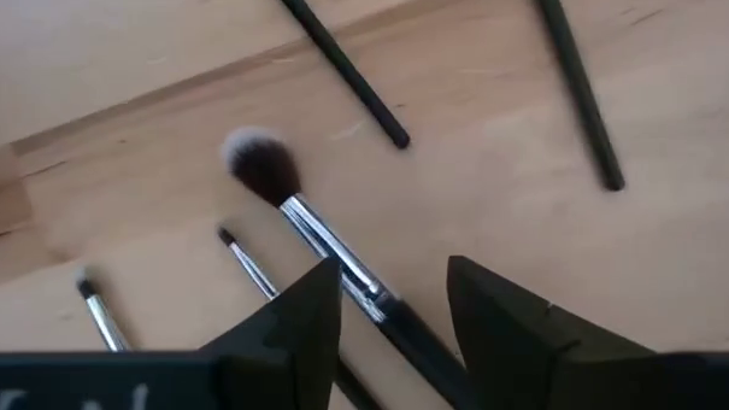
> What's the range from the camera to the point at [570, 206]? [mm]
122 millimetres
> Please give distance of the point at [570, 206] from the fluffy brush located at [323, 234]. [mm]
78 millimetres
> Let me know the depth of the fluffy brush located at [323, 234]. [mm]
122 millimetres
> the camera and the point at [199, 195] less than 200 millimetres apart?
Yes
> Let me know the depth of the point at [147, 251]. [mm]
130 millimetres
